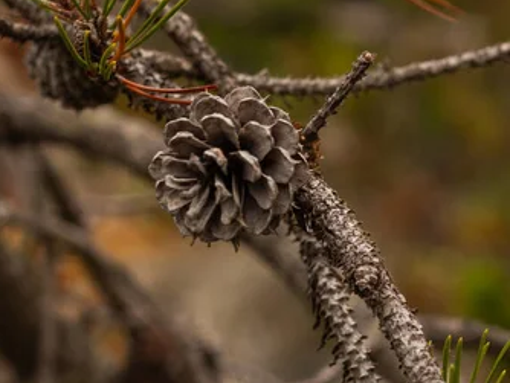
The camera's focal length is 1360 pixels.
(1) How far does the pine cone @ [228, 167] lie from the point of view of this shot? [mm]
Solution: Depth: 379 millimetres.
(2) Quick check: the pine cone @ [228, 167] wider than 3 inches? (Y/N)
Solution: N.
